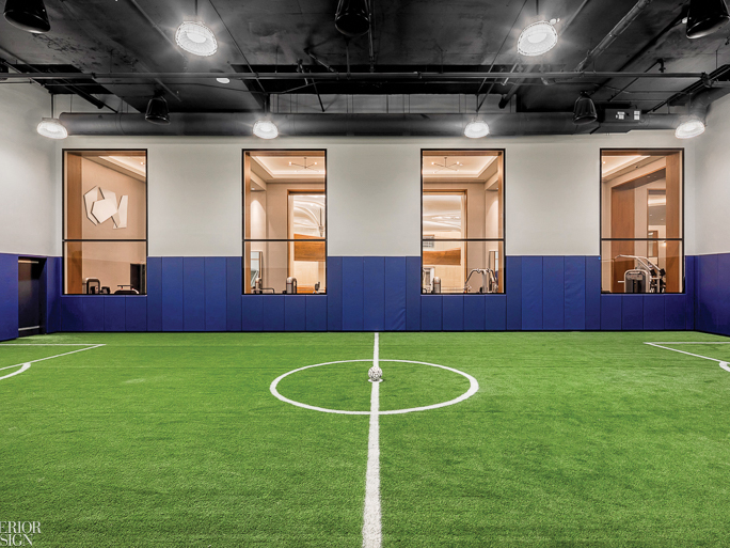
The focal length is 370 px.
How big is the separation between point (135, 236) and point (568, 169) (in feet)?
50.6

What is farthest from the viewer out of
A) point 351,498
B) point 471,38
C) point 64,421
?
point 471,38

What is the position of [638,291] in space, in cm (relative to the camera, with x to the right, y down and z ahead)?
(732, 46, 963)

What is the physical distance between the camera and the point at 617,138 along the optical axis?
942cm

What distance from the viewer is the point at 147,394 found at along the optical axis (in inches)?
165

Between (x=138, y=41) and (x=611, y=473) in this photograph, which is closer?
(x=611, y=473)

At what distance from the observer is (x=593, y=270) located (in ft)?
30.7

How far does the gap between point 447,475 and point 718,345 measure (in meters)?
7.89

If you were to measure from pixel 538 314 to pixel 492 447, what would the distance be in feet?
24.7

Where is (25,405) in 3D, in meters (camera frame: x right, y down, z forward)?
(-3.43, 1.33, 3.89)

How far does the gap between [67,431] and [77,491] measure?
1192 mm

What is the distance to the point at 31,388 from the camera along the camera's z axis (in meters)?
4.50

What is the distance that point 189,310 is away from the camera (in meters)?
9.74

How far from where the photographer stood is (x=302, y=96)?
987 centimetres

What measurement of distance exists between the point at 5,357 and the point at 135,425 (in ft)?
17.2

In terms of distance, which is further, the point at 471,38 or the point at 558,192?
the point at 558,192

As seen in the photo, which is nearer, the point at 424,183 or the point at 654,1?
the point at 654,1

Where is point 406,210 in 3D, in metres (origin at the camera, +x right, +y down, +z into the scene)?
(1.08, -1.63, 9.57)

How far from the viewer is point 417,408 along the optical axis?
3574mm

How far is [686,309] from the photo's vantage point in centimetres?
929

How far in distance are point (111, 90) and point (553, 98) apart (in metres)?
9.97

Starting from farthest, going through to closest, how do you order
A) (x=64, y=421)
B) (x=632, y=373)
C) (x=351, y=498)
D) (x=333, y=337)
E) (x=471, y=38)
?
(x=333, y=337), (x=471, y=38), (x=632, y=373), (x=64, y=421), (x=351, y=498)

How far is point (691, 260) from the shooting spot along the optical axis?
9.36 metres
